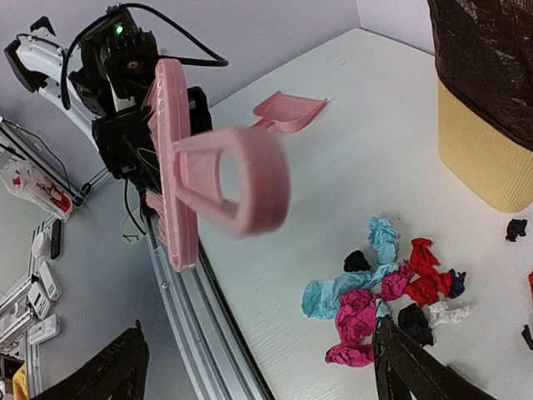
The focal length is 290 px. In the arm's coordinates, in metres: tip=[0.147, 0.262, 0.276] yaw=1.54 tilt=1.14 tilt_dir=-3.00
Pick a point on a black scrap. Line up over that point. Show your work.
Black scrap: pixel (356, 262)
Going straight down, the gripper lands at: (340, 370)
Error right in the image ≈ 0.039 m
Error up in the image ≈ 0.134 m
Image right, in the arm's axes = (cos(yaw), sin(yaw)) = (cos(1.54), sin(1.54)) = (0.031, 1.000)
Image up, in the arm's axes = (-sin(yaw), cos(yaw)) = (-1.000, 0.031)
Move = error right × image right + error up × image up = 0.039 × (0.031, 1.000) + 0.134 × (-1.000, 0.031) = (-0.133, 0.043) m
Goal = tip + move = (0.147, 0.262) + (-0.133, 0.043) = (0.014, 0.305) m
Distance to move = √((-0.133)² + 0.043²) = 0.140 m
Lined up before moving (within 0.02 m)? 0.140 ≥ 0.02, so no
